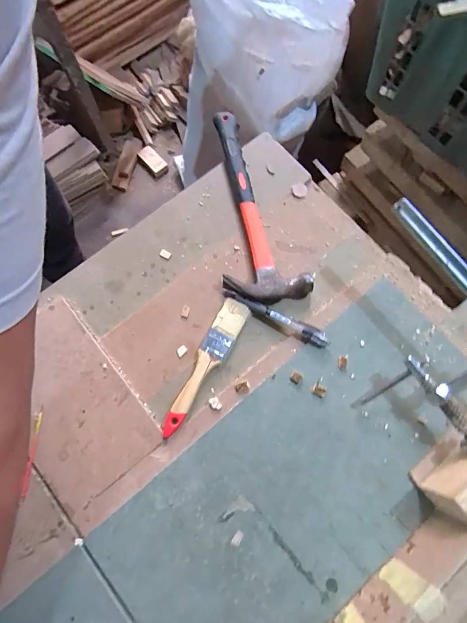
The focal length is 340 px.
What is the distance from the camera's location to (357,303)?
1.337ft

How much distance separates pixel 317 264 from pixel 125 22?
65.30 inches

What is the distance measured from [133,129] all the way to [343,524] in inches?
61.09

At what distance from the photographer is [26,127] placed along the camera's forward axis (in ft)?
0.563

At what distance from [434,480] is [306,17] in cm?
85.0

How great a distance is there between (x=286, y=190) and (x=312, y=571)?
43.8cm

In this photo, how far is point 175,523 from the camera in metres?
0.340

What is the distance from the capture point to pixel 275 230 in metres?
0.445

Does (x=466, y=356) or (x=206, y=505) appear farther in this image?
(x=466, y=356)

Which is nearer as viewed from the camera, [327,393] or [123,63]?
[327,393]

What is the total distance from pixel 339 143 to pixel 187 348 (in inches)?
40.95

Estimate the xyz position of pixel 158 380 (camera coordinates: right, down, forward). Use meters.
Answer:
(-0.086, 0.082, 0.393)

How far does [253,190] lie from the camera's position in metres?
0.460

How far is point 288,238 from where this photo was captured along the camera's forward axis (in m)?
0.439

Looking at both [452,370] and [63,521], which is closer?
[63,521]

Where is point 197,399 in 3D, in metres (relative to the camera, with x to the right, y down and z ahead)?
(-0.040, 0.101, 0.381)

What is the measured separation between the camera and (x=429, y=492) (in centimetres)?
33.5

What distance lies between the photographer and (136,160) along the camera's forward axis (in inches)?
56.29

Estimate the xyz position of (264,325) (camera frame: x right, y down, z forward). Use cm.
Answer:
(3.8, 1.9, 40.9)

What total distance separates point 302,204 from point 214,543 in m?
0.408

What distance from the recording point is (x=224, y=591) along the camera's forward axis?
0.320 metres

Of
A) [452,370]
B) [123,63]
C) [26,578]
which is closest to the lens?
[26,578]

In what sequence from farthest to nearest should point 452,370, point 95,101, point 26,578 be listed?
point 95,101 → point 452,370 → point 26,578
